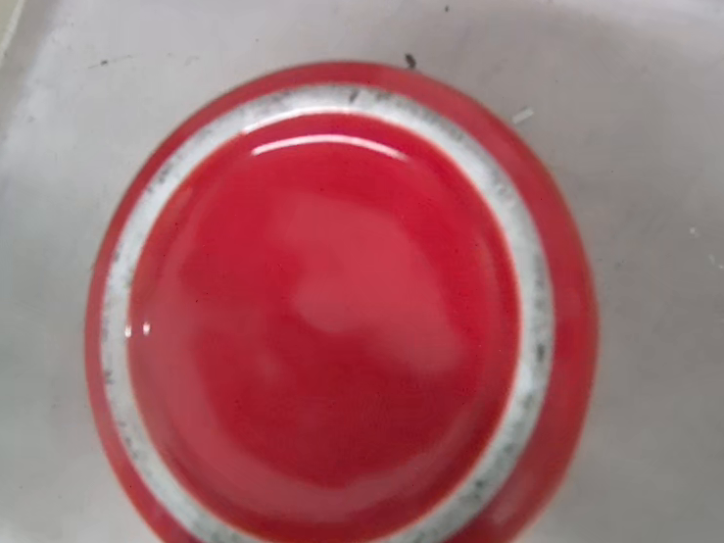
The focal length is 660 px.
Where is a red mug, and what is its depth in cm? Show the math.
Location: (416, 353)
Edge pixels: (135, 506), (545, 170)
Size in pixels = sqrt((545 - 135)^2 + (506 - 170)^2) = 530 px
Actual size: about 8.8 cm
Distance = focal length * actual size / size in pixels = 660 * 8.8 / 530 = 11.0 cm
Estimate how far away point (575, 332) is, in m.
0.10
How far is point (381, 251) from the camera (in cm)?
11.5
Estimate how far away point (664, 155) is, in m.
0.17
